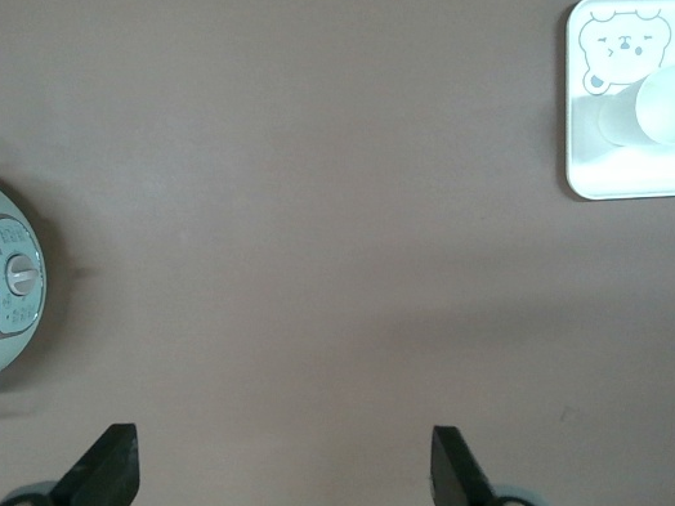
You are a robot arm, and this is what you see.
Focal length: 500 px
How much distance separates the camera from the spot at <358, 424>? 59.1 cm
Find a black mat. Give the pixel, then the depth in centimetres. no black mat visible
Checking: how far is the tray from my camera right now? 57.6 cm
